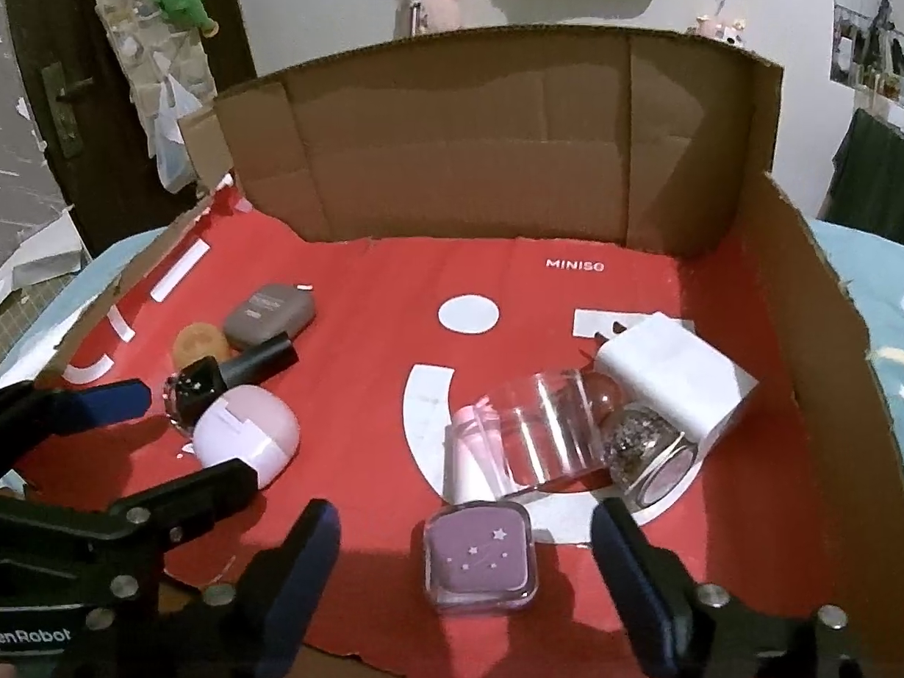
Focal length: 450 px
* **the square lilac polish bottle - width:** 3.4 cm.
